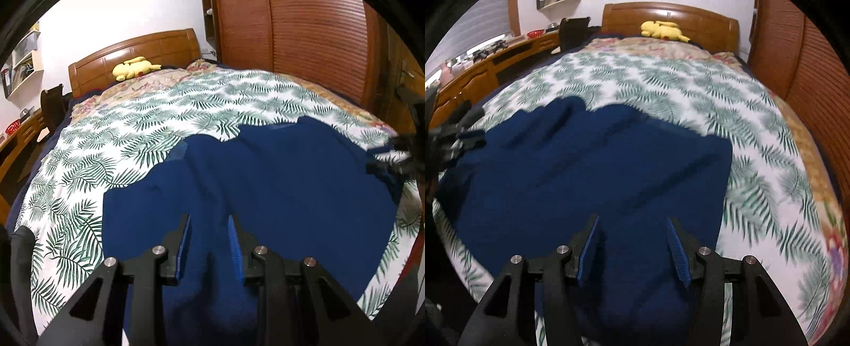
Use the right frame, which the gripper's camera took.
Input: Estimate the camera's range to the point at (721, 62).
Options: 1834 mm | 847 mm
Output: 847 mm
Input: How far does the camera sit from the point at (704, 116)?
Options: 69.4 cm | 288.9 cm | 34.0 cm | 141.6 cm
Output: 34.0 cm
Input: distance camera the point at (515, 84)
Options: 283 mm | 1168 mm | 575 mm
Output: 575 mm
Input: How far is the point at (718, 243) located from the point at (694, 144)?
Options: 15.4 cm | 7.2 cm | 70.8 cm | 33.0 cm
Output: 15.4 cm
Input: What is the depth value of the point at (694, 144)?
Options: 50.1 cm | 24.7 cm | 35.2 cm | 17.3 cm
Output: 24.7 cm
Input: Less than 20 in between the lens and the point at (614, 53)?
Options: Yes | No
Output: No
